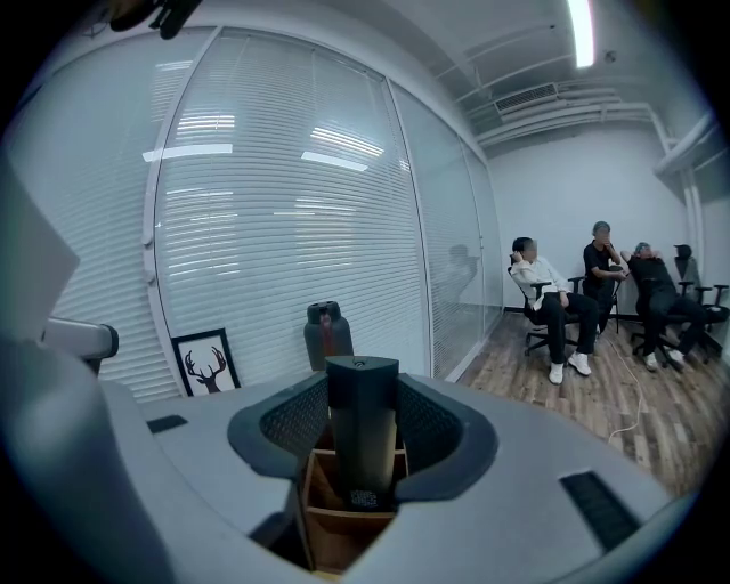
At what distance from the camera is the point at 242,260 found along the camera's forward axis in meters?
0.44

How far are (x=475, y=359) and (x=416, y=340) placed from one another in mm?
1039

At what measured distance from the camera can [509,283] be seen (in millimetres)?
2195

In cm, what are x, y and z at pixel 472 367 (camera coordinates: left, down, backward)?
(-99.6, 71.9, -136.4)

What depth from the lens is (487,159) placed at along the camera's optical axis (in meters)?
2.05

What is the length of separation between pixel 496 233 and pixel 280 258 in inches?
106.68

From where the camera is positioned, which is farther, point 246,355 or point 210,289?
point 246,355

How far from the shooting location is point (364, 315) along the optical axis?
2.304 feet

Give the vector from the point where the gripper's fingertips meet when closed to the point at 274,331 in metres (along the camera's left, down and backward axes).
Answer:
(0.279, 0.076, -0.391)

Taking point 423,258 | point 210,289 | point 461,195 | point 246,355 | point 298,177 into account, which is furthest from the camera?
point 461,195

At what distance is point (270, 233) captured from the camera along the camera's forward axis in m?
0.49

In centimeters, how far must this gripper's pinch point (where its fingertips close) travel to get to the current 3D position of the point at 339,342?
34.3

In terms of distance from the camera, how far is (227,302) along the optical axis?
0.42m

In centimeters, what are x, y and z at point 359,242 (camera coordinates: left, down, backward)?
(2.2, -19.5, -68.2)

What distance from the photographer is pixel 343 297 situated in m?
0.65

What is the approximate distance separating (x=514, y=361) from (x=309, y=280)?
187.4 cm

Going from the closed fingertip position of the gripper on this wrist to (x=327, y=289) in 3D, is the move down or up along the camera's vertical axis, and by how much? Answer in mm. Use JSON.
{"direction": "up", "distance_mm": 57}

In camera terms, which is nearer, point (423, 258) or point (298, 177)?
point (298, 177)

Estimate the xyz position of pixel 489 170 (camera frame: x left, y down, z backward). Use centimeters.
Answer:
(-201.3, -193.7, -207.9)

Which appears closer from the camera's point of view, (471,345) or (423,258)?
(423,258)

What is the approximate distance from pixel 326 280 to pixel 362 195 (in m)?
0.40

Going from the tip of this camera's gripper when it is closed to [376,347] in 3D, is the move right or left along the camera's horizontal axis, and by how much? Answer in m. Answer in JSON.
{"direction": "right", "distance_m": 0.060}

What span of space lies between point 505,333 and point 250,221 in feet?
8.40

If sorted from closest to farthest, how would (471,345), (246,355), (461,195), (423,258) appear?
(246,355)
(423,258)
(461,195)
(471,345)

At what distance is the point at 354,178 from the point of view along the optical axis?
65.8 centimetres

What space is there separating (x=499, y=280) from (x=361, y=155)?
236.1cm

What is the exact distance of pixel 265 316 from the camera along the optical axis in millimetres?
483
